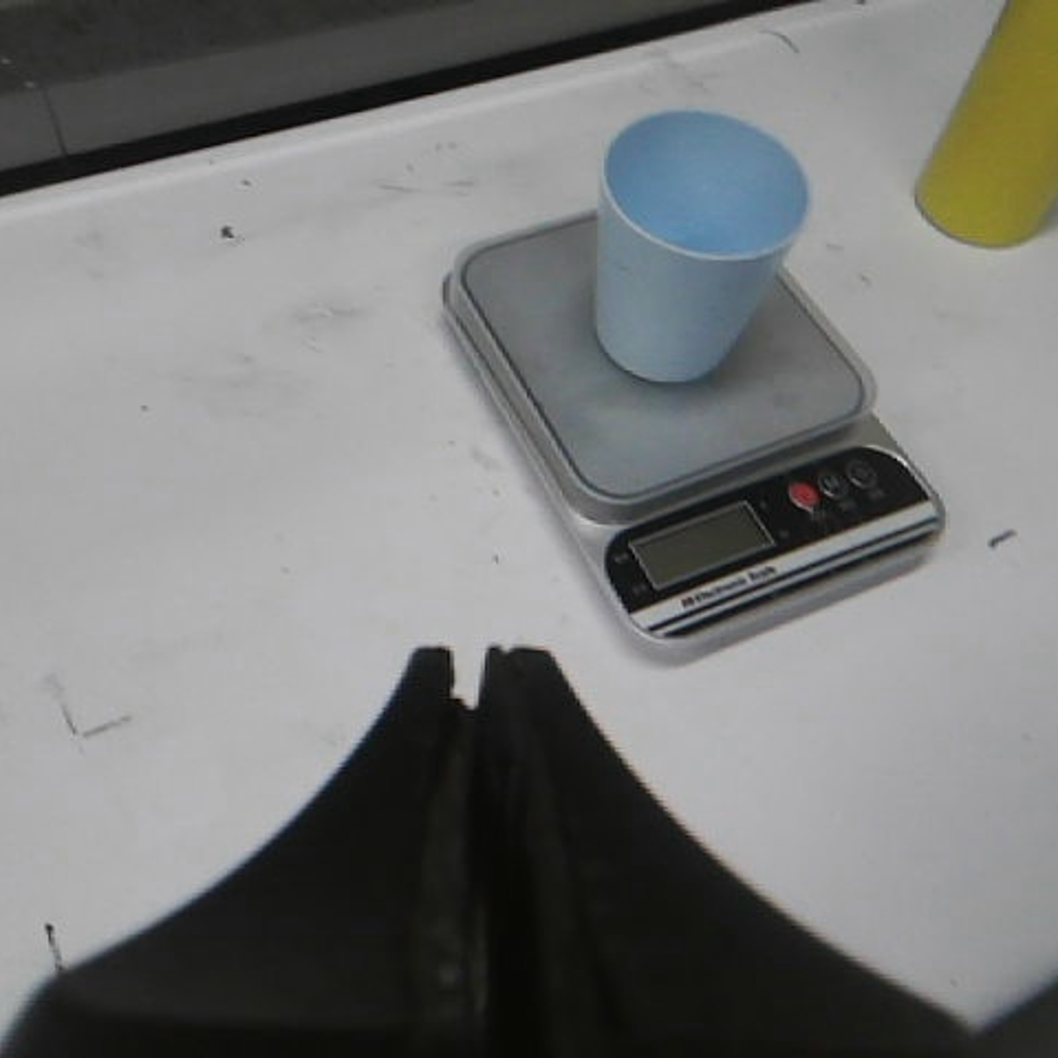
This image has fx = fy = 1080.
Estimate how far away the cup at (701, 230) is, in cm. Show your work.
Physical span ≈ 10.0 cm
Endpoints: (697, 377), (706, 110)
Apparent span = √((706 - 697)² + (377 - 110)²) = 267 px
Distance from the camera = focal length × physical span / apparent span = 1080 × 10.0 / 267 = 40.4 cm
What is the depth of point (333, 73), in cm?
56.4
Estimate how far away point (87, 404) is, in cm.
46.0
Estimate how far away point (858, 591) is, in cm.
43.5
